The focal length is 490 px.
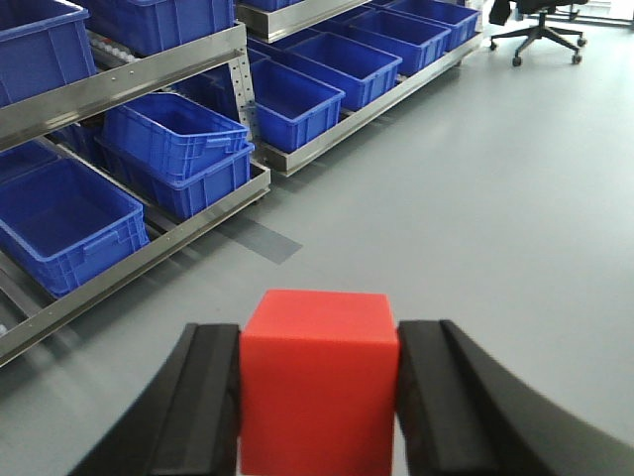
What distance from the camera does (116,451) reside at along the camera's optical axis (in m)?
0.072

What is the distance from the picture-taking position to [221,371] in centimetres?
9.4

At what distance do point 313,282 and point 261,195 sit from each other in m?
0.486

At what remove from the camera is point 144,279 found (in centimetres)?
177.4

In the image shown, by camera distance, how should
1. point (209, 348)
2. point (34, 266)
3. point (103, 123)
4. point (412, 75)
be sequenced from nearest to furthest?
point (209, 348)
point (34, 266)
point (103, 123)
point (412, 75)

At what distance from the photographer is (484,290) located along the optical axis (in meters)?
1.576

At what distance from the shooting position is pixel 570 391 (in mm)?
1250

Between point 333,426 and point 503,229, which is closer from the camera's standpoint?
point 333,426

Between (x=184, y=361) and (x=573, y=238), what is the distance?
6.192 feet

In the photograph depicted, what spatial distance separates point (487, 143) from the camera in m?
2.394

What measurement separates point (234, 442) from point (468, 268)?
5.453 ft

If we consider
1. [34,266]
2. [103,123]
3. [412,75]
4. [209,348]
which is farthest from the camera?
[412,75]

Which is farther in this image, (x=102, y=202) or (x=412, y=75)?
(x=412, y=75)

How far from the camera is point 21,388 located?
1403mm

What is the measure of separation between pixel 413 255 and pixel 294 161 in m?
0.663

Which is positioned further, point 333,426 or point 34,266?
point 34,266

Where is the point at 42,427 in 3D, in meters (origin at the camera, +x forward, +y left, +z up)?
(1.292, 0.722, -0.540)

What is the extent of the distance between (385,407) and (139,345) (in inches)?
61.07

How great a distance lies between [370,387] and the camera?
10.3 cm

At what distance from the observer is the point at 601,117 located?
2487 mm

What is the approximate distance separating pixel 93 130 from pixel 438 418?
1.939 metres

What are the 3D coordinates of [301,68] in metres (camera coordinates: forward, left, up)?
(2.390, 0.079, 0.744)

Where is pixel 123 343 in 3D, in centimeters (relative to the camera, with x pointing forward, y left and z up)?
(152.1, 60.0, -37.6)
